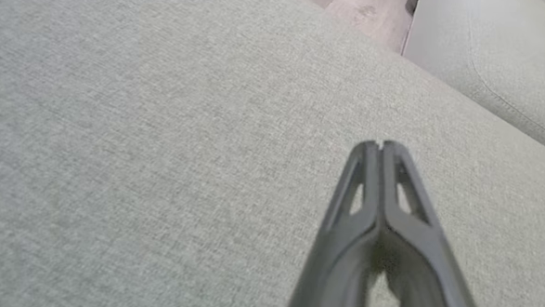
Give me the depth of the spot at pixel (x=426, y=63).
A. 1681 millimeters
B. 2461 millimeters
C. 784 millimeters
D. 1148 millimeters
C

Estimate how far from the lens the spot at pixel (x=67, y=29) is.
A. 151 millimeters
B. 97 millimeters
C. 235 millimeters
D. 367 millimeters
C

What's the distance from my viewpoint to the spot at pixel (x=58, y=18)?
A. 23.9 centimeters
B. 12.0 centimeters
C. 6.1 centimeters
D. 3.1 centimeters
A

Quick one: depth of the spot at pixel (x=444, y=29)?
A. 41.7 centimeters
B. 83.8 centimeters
B

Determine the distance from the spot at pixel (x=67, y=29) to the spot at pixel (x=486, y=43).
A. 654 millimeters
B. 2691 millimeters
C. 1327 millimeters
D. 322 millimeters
A

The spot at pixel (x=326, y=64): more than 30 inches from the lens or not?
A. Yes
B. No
B

